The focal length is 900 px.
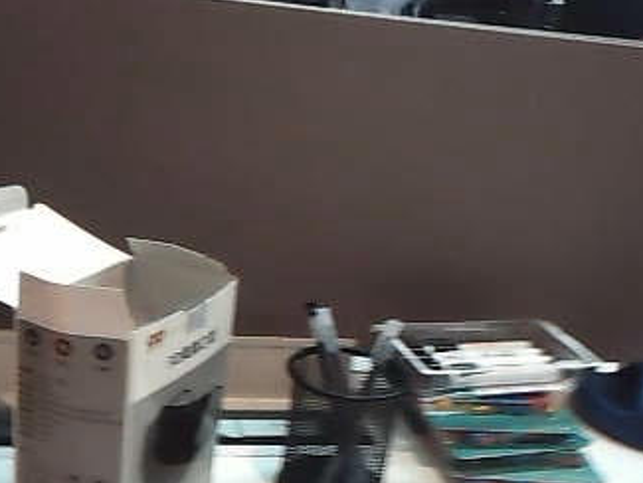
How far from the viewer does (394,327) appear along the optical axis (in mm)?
692

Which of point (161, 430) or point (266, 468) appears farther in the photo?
point (266, 468)

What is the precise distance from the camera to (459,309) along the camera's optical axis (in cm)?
87.1

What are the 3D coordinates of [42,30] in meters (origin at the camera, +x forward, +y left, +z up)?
(0.719, 0.223, 0.168)

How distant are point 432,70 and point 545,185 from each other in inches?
6.27

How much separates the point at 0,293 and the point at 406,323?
37.3 cm

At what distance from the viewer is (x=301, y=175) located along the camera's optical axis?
79.4 cm

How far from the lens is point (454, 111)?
0.802 metres

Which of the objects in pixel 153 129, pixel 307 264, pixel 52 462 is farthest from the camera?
pixel 307 264

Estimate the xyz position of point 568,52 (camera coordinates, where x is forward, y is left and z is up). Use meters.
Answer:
(0.804, -0.221, 0.169)

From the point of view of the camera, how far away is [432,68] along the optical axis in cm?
78.6

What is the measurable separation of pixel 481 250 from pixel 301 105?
0.225 metres

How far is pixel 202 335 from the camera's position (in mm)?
580

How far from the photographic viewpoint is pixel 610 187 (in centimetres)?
85.7

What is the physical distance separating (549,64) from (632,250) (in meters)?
0.213

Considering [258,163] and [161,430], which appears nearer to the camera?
[161,430]

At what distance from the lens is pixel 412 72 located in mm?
784

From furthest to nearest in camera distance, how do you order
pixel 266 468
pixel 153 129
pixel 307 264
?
pixel 307 264
pixel 153 129
pixel 266 468

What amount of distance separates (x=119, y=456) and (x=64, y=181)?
1.015 feet

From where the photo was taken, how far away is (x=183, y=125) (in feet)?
2.501

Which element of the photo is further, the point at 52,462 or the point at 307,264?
the point at 307,264

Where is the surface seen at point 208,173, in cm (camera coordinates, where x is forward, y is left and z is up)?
(77.9, 9.8, 5.9)

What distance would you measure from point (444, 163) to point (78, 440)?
0.426 metres
